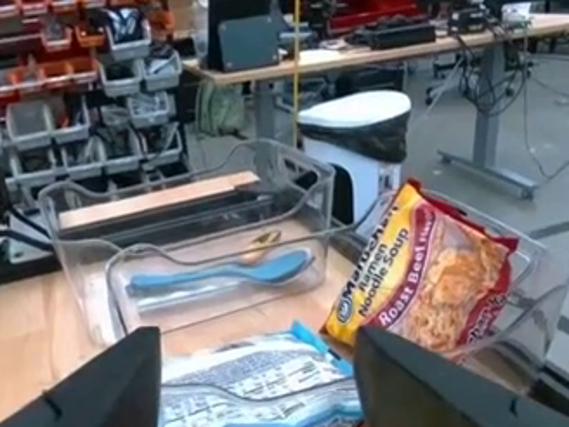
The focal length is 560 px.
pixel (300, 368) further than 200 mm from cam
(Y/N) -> Y.
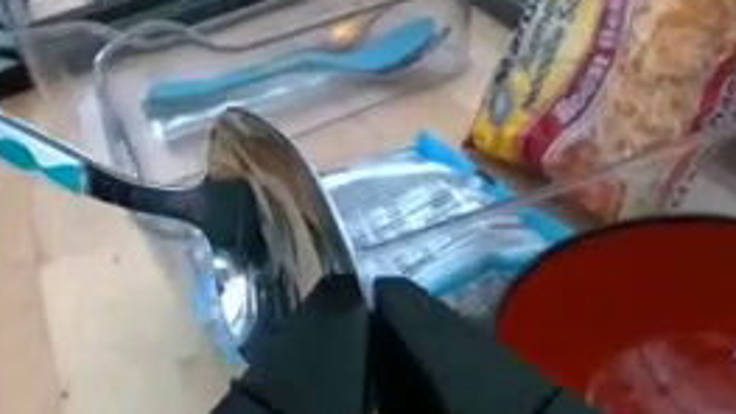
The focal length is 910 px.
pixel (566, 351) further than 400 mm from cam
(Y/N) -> N.
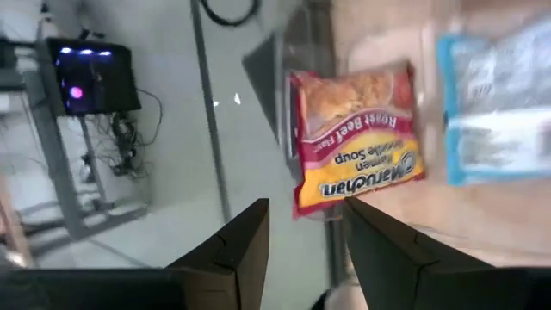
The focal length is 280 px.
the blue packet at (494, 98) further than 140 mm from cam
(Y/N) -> Y.
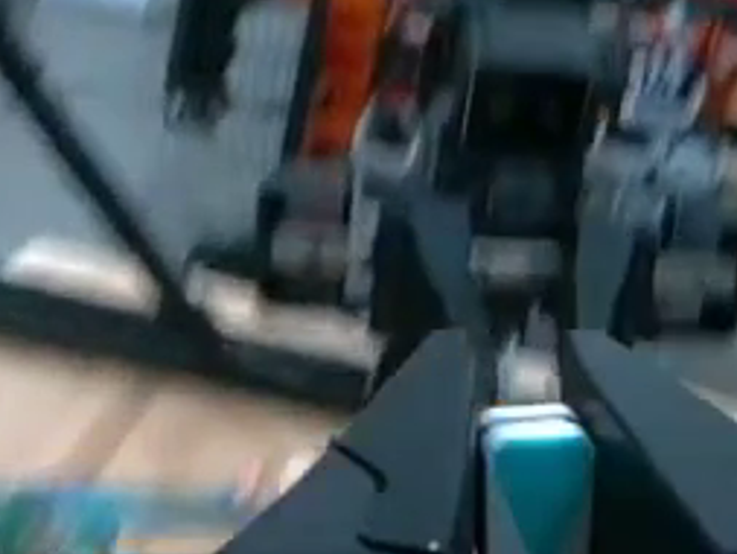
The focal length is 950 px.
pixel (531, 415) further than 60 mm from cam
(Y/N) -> Y.
